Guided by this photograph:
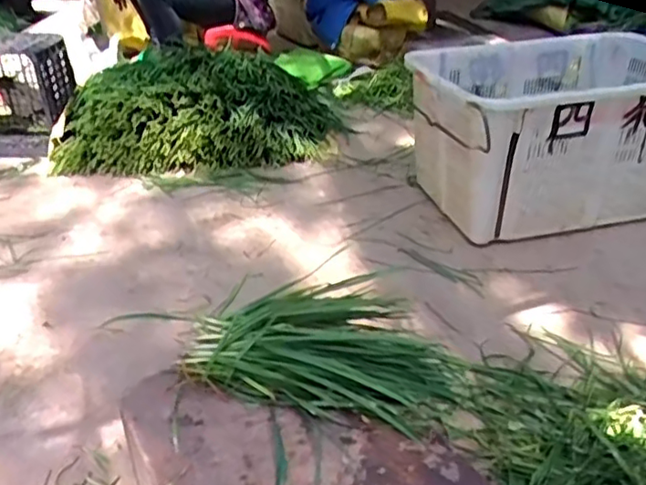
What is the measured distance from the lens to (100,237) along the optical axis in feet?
4.75

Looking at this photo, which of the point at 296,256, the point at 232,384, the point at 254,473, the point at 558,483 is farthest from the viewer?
the point at 296,256

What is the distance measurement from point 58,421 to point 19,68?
1278 mm

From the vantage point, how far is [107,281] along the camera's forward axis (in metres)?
1.35

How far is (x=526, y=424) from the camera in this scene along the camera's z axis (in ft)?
3.19

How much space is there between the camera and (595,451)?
2.843 ft

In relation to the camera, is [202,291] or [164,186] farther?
[164,186]

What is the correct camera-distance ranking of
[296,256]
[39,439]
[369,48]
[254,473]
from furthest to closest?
[369,48] > [296,256] > [39,439] > [254,473]

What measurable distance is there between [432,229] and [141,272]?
668 mm

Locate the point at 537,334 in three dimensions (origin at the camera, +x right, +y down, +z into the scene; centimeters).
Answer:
(41.5, 17.8, 119.1)

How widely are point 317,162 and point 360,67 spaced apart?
0.45 meters

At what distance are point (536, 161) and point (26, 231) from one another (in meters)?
1.25

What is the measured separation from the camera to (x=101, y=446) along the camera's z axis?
964mm

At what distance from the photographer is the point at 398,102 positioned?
180.8cm

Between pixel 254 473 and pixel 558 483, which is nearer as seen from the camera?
pixel 254 473

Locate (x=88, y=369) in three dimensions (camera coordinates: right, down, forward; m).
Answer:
(-0.417, 0.225, 1.096)

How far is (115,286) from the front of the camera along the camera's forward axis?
4.412 feet

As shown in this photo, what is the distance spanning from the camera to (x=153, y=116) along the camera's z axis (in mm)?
1629

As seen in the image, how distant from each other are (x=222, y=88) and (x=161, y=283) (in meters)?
0.61

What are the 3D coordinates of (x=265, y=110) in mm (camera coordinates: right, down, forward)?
(-159, -364, 1699)

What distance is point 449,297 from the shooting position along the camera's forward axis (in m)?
1.24

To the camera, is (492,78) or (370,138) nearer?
(492,78)

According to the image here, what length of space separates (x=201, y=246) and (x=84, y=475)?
0.65m
